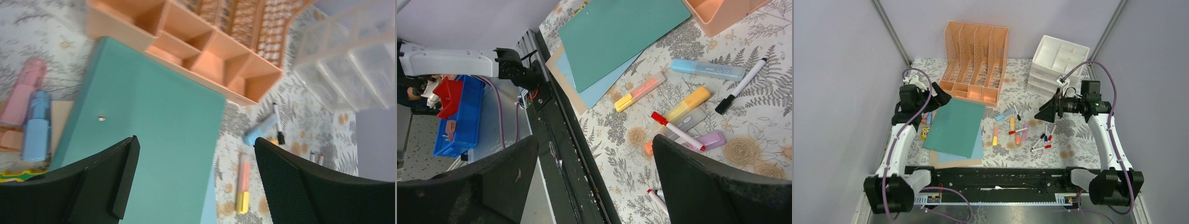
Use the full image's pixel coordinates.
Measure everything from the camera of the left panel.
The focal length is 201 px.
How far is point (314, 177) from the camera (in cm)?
7.3
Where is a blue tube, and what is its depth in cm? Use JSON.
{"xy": [37, 125], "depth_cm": 23.5}
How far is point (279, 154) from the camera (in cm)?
10.4
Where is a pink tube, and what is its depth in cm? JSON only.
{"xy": [23, 91], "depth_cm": 23.8}
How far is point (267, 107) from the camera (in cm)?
48.4
